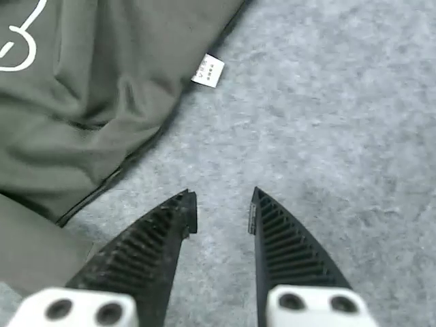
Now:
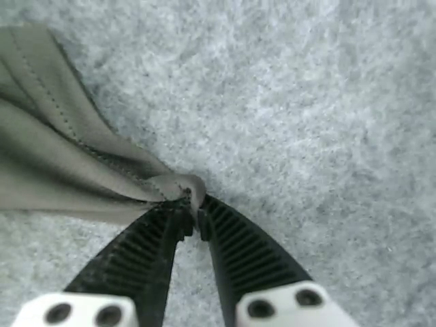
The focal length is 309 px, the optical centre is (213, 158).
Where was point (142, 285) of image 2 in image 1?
on the gripper
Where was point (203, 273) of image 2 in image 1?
out of view
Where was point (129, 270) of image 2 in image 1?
on the gripper
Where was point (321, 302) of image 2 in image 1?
on the gripper
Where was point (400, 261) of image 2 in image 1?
out of view
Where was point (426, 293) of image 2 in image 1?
out of view
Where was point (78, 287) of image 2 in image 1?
on the gripper
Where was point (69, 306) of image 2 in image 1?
on the gripper
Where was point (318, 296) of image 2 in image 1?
on the gripper
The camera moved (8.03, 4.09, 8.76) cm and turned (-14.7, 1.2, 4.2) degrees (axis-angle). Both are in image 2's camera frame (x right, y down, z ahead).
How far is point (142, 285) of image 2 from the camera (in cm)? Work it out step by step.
In image 1: it moves with the camera, so can't triangulate
Depth ≈ 8.4 cm
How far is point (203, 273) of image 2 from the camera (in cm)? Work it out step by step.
In image 1: out of view, so can't triangulate
Depth ≈ 13.5 cm
